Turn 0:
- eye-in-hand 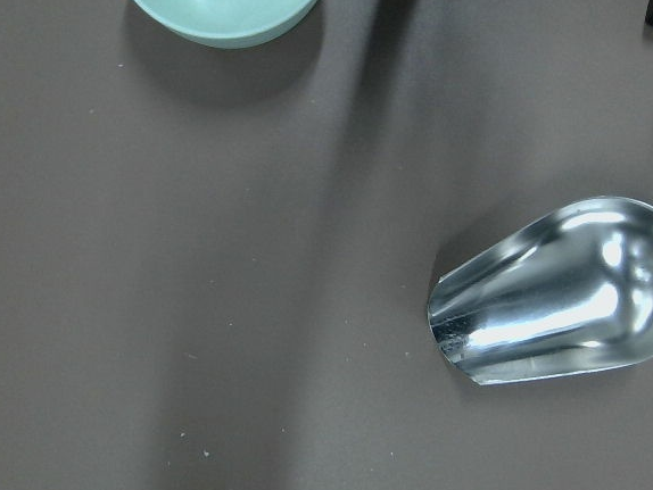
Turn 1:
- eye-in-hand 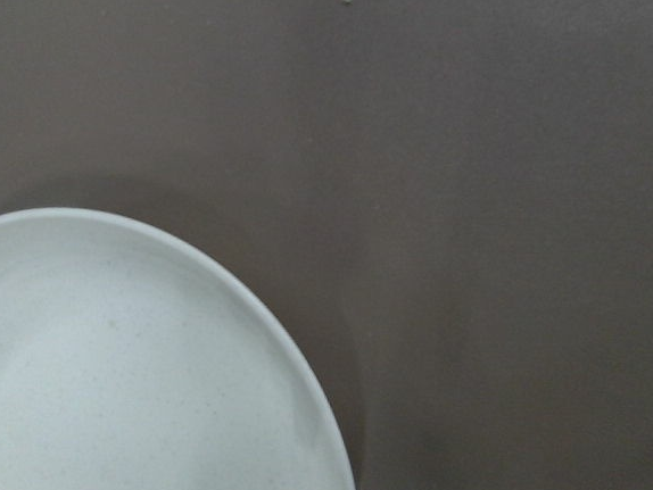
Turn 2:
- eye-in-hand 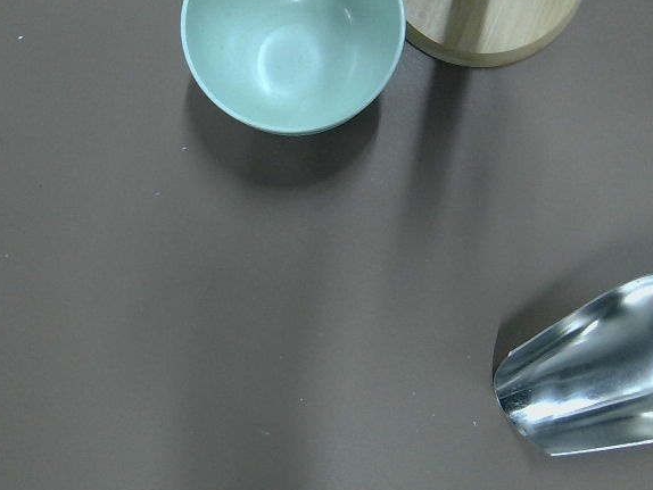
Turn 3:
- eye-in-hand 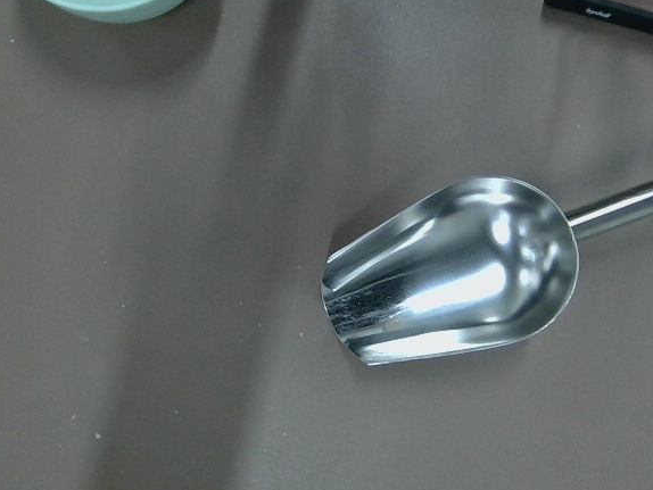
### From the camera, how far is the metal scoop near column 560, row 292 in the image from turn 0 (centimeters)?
32.2

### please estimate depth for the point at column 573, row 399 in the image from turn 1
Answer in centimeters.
16.0

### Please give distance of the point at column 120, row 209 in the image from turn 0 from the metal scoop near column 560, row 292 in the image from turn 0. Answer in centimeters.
28.4

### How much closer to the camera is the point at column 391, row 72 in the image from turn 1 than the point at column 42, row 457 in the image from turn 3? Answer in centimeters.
16.1

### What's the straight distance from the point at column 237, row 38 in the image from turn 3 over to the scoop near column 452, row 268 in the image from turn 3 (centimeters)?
20.3

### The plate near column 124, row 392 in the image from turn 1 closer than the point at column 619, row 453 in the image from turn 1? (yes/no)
No.

